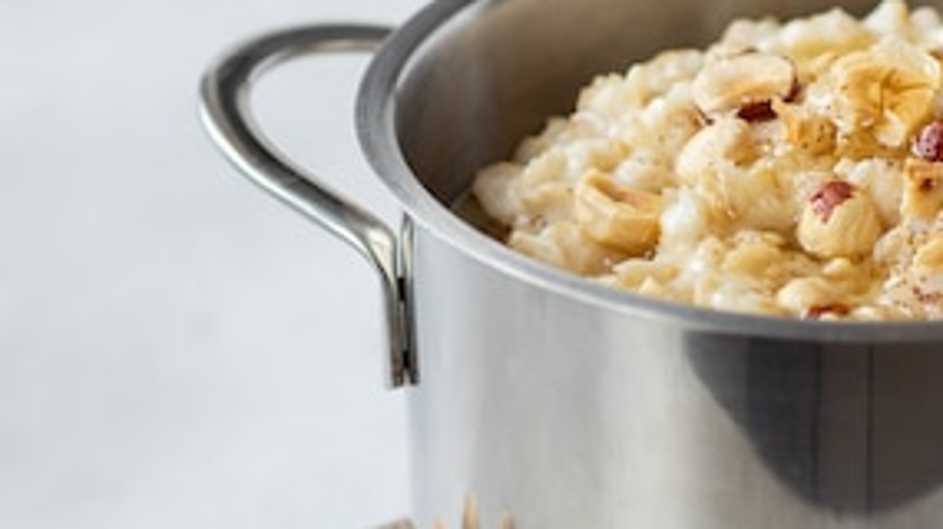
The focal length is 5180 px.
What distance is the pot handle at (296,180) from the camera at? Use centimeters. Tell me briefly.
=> In this image, the depth of the pot handle at (296,180) is roughly 69.6 cm.
